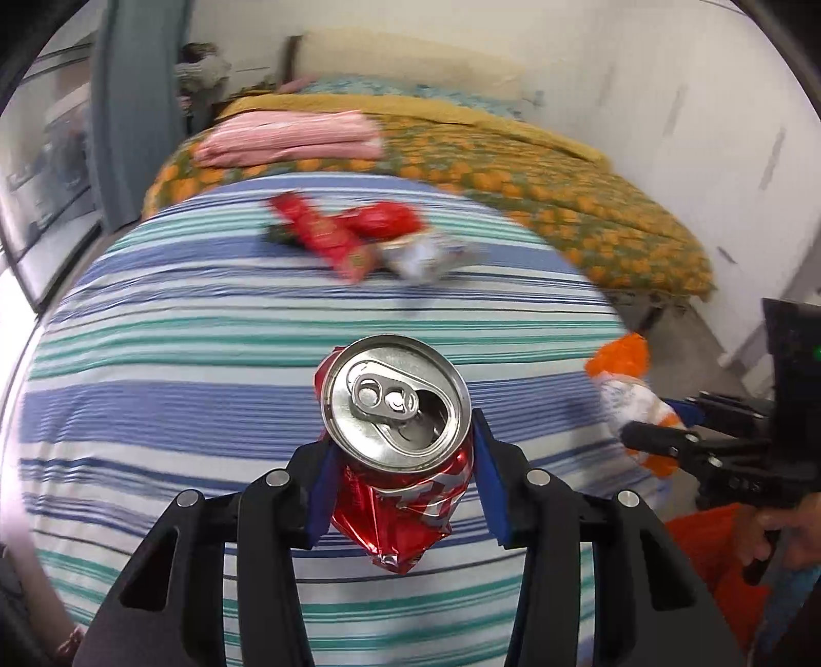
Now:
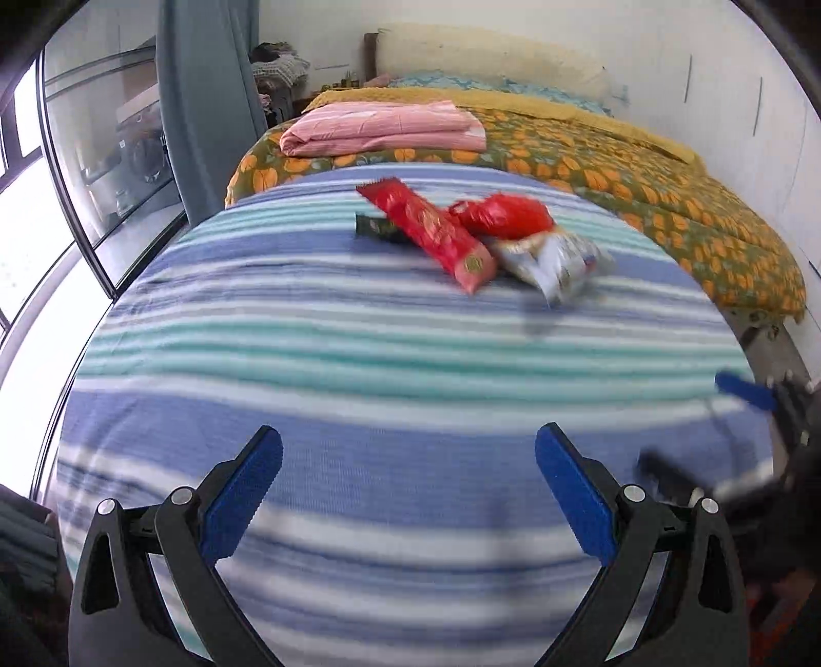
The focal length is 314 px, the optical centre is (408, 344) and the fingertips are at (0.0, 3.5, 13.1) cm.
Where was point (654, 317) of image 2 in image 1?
[519, 296]
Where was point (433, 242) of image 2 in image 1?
[324, 245]
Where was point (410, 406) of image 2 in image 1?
[308, 373]
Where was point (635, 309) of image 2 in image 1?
[501, 290]
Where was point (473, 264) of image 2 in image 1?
[357, 261]
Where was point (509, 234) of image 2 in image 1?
[389, 235]
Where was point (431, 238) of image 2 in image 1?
[322, 241]
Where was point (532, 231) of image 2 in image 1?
[407, 231]
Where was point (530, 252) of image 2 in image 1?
[405, 249]
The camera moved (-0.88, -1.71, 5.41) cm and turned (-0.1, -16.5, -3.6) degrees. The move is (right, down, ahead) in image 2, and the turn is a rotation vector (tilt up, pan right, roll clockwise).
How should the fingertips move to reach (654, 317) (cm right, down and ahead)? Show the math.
Match in image 1: (519, 296)
Lens distortion: too large to triangulate
Depth by eye ≈ 21.3 cm
Right of the camera ≈ 21.6 cm
Down from the camera ≈ -2.4 cm
From the fingertips = (right, down, depth) - fingertips = (21.6, -2.4, 21.3) - (0.0, 3.5, 13.1) = (21.6, -5.9, 8.2) cm
If I closed now, would that point be between the fingertips? no
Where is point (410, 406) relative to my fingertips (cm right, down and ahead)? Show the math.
Match in image 1: (308, 373)
Lens distortion: small
With the camera's turn undone = (308, 373) rotated by (0.1, 16.5, 3.6) degrees = (400, 368)
Disparity in y = 368 - 406 = -38 px
Pixels from centre = 368 - 344 = 24 px
Depth = (focal length * move down - pixels from centre * move ahead) / disparity = (314 * (-1.71) - 24 * 5.41) / (-38) = (-536.94 - 129.84) / (-38) = -666.78 / (-38) = 17.5 cm
Right of the camera = (x - centre x) * depth / focal length = (410 - 408) * 17.5 / 314 = 0.1 cm
Down from the camera = (y - centre y) * depth / focal length = (406 - 344) * 17.5 / 314 = 3.5 cm
From the fingertips = (right, down, depth) - fingertips = (0.1, 3.5, 17.5) - (0.0, 3.5, 13.1) = (0.1, 0.0, 4.4) cm
If I closed now, would that point be between the fingertips? no
